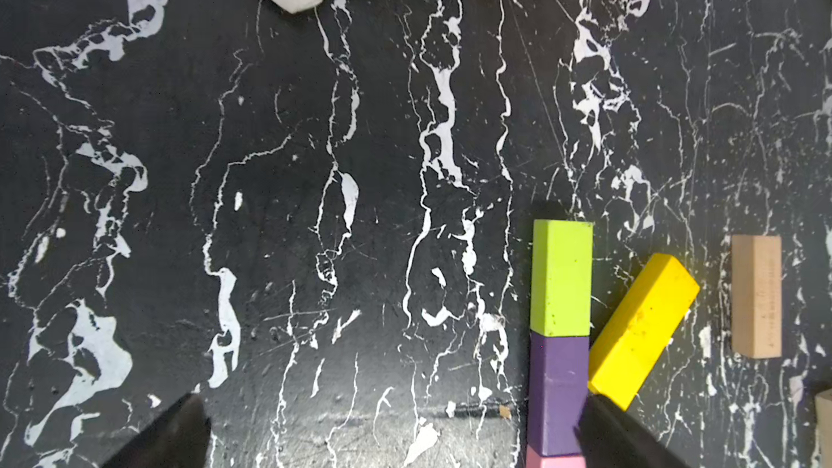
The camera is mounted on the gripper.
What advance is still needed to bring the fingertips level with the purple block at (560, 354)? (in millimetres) 90 mm
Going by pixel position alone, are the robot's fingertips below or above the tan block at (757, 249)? below
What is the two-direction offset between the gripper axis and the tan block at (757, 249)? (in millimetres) 238 mm to the right, then 53 mm down
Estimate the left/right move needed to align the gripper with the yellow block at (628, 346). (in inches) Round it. 5 in to the right
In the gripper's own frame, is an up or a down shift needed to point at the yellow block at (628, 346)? down
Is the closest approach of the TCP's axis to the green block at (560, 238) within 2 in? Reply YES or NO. NO
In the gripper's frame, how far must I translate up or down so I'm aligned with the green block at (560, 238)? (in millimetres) 26 mm down
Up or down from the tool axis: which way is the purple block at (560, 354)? down
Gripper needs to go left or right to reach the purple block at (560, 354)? right
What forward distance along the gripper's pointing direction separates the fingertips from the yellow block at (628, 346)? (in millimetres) 101 mm
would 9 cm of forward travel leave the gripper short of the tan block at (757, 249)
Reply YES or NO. YES
